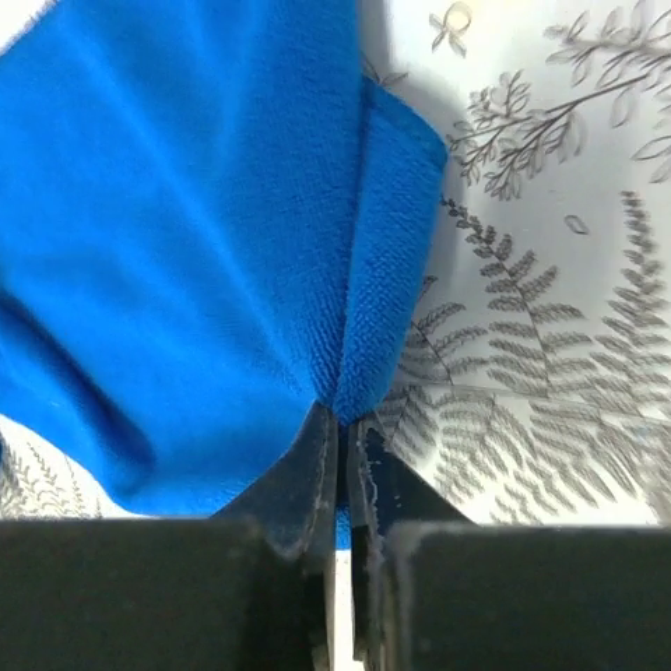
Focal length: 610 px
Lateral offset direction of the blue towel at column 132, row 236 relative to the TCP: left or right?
Left.
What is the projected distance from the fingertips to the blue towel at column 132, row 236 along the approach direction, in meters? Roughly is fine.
0.08 meters.
